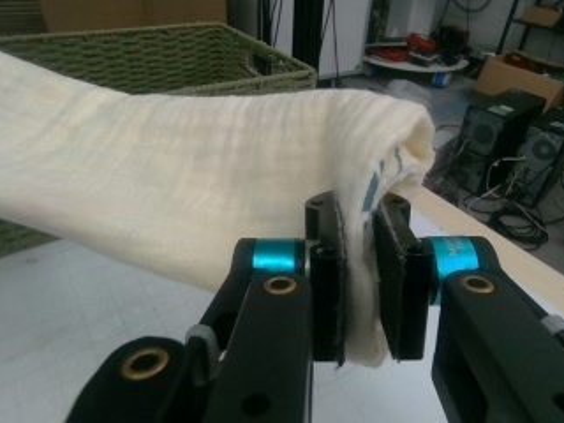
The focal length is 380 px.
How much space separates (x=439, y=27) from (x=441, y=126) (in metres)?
1.31

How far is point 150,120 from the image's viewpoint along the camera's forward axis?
0.18 metres

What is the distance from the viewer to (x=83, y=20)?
1.64 metres

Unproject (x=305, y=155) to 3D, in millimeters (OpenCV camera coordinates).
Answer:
(9, -21, 144)

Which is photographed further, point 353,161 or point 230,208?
point 230,208

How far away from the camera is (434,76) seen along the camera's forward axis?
2731 mm

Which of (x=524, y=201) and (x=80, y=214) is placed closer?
(x=80, y=214)

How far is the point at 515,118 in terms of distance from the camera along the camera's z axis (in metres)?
1.45

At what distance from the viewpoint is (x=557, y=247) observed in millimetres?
1378

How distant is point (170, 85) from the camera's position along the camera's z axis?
61.9 centimetres

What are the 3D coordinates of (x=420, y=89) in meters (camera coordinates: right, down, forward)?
(0.968, -0.857, 2.598)

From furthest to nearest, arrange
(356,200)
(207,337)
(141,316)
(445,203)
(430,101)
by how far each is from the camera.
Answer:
(430,101), (445,203), (141,316), (356,200), (207,337)

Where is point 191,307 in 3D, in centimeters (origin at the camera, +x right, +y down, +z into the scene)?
(-7.3, 7.8, 31.8)

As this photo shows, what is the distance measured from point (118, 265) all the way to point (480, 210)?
151.9 centimetres

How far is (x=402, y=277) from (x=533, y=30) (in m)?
3.36

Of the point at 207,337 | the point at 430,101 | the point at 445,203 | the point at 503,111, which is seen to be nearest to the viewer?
the point at 207,337

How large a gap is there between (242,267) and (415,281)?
36 millimetres

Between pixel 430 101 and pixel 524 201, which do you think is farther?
pixel 430 101

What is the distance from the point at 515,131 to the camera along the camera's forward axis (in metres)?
1.49

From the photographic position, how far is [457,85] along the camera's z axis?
2777mm

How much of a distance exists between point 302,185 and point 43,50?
1.681 feet

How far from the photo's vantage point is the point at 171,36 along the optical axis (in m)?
0.58

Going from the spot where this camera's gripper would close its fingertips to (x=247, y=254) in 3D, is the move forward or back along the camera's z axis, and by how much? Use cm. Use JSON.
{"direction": "back", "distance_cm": 2.5}

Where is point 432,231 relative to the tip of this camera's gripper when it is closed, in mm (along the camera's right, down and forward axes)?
(144, 15, 289)

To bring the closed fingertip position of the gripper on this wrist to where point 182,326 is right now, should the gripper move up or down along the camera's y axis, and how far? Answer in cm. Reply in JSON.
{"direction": "down", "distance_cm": 8.3}

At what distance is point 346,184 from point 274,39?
1.43 meters

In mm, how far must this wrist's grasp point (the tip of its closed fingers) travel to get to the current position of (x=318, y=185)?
36
